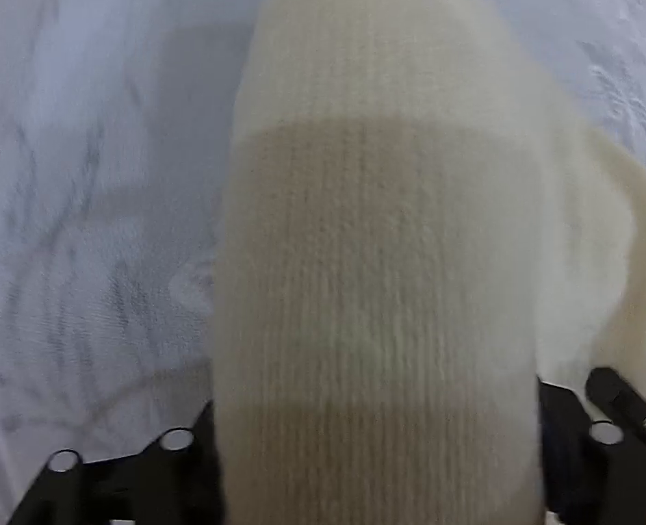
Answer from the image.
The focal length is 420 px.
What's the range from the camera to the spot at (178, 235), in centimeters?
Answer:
about 15.4 cm
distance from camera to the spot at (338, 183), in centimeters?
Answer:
about 8.0 cm
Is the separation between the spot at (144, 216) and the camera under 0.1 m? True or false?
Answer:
false
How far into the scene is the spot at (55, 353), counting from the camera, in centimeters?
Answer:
about 13.2 cm
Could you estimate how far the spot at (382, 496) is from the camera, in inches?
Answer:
about 2.5 in
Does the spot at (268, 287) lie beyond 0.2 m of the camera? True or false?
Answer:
false
